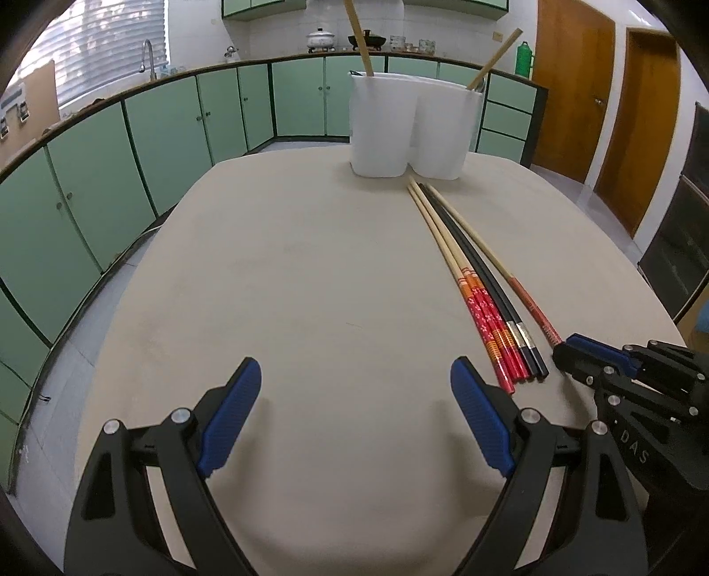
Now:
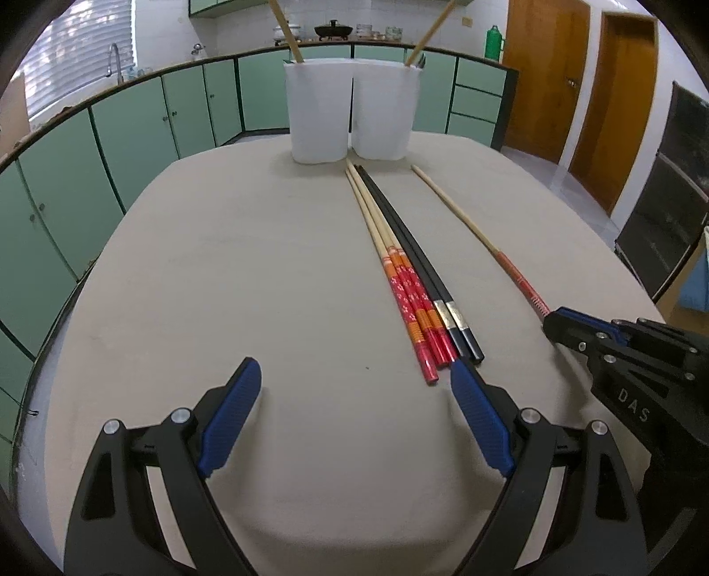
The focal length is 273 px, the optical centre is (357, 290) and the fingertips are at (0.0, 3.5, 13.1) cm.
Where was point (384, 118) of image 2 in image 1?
[444, 138]
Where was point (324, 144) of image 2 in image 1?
[386, 159]
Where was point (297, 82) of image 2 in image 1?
[366, 95]
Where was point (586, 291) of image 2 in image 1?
[613, 314]
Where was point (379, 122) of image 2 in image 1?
[438, 141]
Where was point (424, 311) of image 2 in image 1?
[500, 331]
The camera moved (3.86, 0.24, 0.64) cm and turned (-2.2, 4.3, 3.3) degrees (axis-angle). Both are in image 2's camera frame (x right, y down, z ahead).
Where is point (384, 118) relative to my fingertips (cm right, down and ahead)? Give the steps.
In image 1: (444, 138)
Lens distortion: too large to triangulate
Depth: about 25.7 cm
Right of the camera: about 3.1 cm
Down from the camera: about -19.1 cm
Offset = (right, down, depth) - fingertips = (3.1, -19.1, 25.7) - (0.0, 3.5, 13.1) = (3.1, -22.6, 12.6) cm
Between the fingers? no
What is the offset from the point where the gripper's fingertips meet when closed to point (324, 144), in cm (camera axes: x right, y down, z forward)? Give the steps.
In image 1: (386, 159)
Lens distortion: too large to triangulate
Depth: about 27.0 cm
Right of the camera: about -3.6 cm
Down from the camera: about -16.2 cm
Offset = (right, down, depth) - fingertips = (-3.6, -16.2, 27.0) - (0.0, 3.5, 13.1) = (-3.6, -19.7, 13.9) cm
Between the fingers? no
